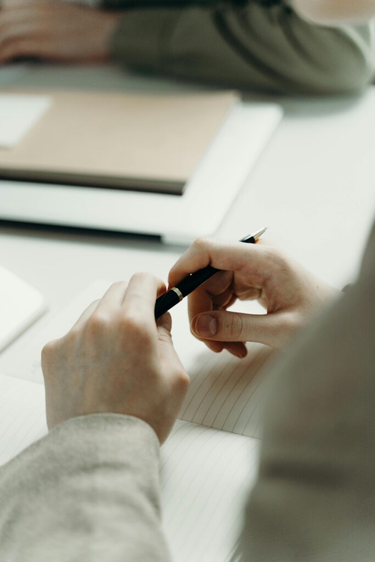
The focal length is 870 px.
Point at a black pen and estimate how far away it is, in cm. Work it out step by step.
Position in the image: (193, 281)
Endpoints: (155, 310), (266, 228)
Apparent size = sqrt((266 - 155)^2 + (310 - 228)^2) = 138 px
True size: about 11.0 cm
Distance = focal length * true size / apparent size = 870 * 11.0 / 138 = 69.3 cm
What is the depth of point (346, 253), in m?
0.804
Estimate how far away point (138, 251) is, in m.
0.828
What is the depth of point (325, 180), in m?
0.898
